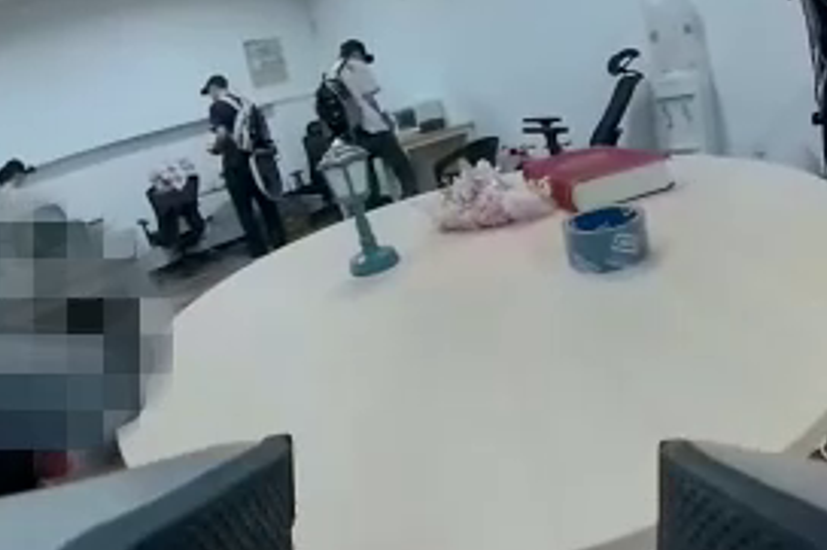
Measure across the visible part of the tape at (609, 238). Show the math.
Physical size ≈ 8.7 cm
Edge pixels: (565, 246), (647, 234)
Size in pixels = √((647 - 565)² + (246 - 234)²) = 83 px
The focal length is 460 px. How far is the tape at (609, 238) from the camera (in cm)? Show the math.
Distance from the camera = focal length · physical size / size in pixels = 460 · 8.7 / 83 = 48.2 cm
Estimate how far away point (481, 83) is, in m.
3.83
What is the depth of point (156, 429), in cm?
36.2
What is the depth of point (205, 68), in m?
4.55
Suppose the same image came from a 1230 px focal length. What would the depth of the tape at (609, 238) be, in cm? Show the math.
Distance from the camera = focal length · physical size / size in pixels = 1230 · 8.7 / 83 = 128.9 cm
